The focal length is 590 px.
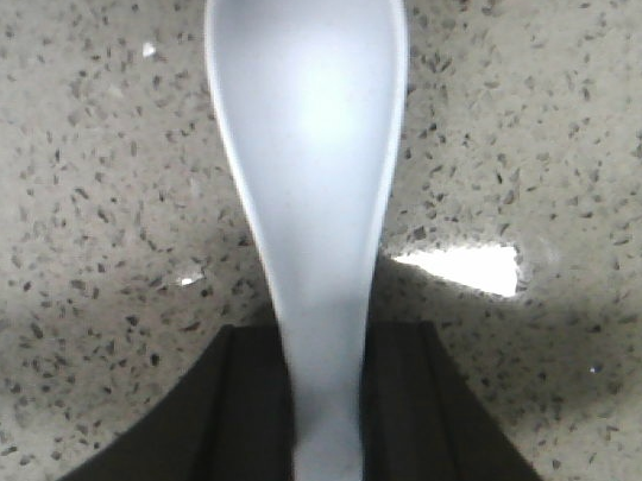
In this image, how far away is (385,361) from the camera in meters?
0.101

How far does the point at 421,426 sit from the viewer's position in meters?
0.086

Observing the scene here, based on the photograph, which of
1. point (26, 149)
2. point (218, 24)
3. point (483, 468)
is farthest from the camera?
point (26, 149)

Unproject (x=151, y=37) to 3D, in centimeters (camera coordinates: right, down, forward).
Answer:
(-3.6, -4.4, 12.5)

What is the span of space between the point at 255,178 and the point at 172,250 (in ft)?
0.107

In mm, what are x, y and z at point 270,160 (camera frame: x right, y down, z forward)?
(-10, -16, 115)

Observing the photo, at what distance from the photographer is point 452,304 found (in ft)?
0.445

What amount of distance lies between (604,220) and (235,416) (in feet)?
0.310

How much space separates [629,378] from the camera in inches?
5.44

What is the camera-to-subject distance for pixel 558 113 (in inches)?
5.09

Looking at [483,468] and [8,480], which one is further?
[8,480]

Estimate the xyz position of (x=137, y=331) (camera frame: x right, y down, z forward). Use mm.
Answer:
(-42, 21, 137)

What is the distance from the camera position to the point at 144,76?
12.7cm

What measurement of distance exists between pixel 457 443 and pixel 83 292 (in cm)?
9.2

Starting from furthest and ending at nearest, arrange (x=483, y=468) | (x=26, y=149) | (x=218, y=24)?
(x=26, y=149) → (x=218, y=24) → (x=483, y=468)

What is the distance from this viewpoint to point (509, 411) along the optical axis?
139 millimetres

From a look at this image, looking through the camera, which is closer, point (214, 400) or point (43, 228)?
point (214, 400)

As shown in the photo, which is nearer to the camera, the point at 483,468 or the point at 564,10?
the point at 483,468

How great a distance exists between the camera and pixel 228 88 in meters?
0.111

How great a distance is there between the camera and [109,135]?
130 mm

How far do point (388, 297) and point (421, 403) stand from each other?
0.150ft

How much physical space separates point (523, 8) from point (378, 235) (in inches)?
2.36

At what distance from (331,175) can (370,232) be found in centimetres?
1.4
